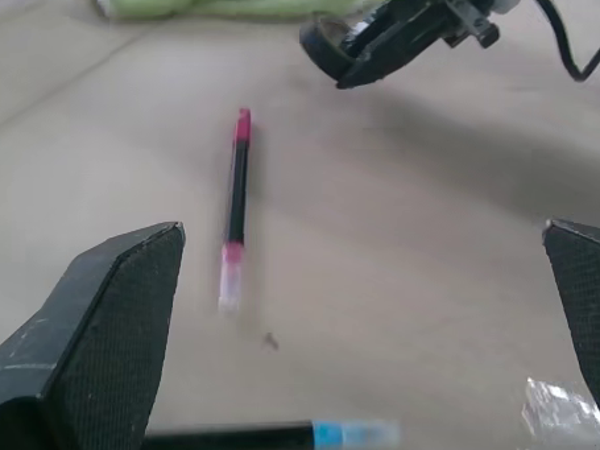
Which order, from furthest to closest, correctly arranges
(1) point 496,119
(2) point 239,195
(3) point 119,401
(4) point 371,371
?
(1) point 496,119
(2) point 239,195
(4) point 371,371
(3) point 119,401

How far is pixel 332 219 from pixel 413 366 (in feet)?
0.289

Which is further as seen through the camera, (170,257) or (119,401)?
(170,257)

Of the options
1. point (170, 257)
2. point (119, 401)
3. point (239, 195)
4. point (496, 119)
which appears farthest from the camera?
point (496, 119)

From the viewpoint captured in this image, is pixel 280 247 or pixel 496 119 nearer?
pixel 280 247

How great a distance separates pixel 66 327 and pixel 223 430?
0.446 feet

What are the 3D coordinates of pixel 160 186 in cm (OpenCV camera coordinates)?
(-7.3, -2.0, 27.5)

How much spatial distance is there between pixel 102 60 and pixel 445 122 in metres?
0.240

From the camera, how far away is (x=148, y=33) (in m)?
0.395

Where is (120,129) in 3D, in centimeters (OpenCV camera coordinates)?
(-10.5, -5.6, 30.7)

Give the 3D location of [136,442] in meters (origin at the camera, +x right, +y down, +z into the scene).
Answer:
(-0.024, 0.032, 0.077)

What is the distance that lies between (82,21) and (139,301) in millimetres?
387

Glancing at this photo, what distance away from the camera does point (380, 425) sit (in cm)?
19.4

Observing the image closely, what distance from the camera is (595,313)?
0.082 meters

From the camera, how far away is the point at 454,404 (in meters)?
0.204

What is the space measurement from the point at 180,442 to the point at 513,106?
12.46 inches

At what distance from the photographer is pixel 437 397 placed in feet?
0.672

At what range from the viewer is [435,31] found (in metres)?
0.315

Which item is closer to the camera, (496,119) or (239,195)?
(239,195)

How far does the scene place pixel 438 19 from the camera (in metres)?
0.310

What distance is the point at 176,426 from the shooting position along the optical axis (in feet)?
0.613

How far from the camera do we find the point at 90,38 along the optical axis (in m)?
0.383

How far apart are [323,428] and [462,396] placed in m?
0.058
